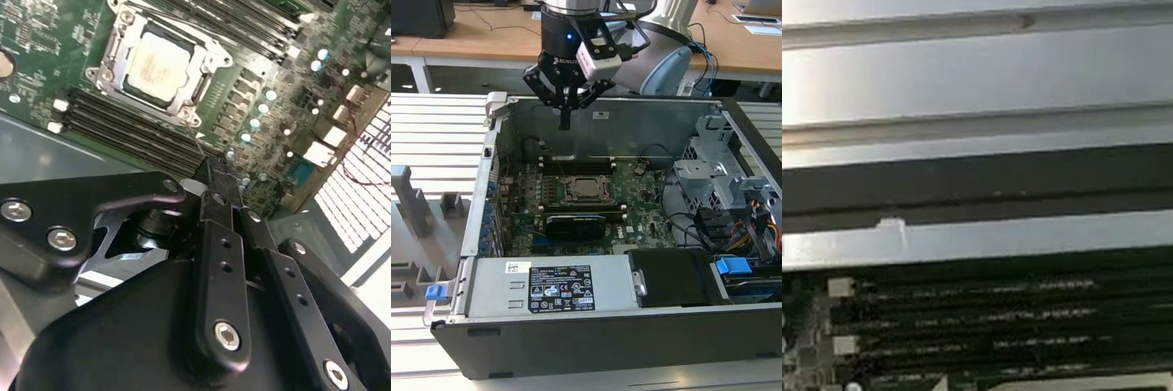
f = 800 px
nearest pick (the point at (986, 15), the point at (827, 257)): The point at (827, 257)
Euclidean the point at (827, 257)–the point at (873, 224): 1.0 centimeters
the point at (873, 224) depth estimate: 14.6 centimeters
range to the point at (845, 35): 32.7 centimeters
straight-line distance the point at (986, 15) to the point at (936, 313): 12.3 centimeters
